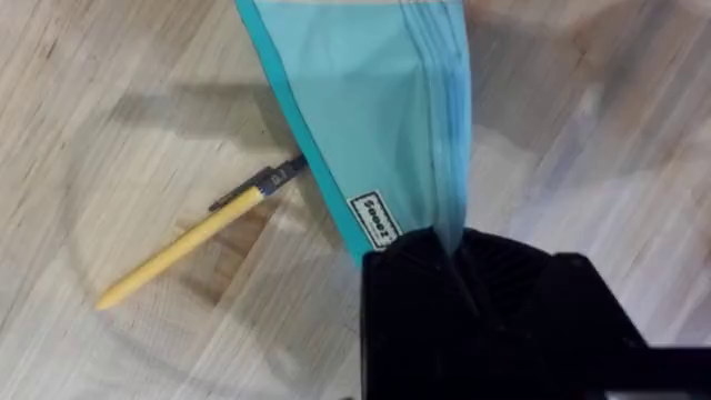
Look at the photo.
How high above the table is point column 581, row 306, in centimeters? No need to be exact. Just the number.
18

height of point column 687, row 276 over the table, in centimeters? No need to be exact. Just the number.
0

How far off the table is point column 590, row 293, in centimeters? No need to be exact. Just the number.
18

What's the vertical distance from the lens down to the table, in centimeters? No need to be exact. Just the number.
25

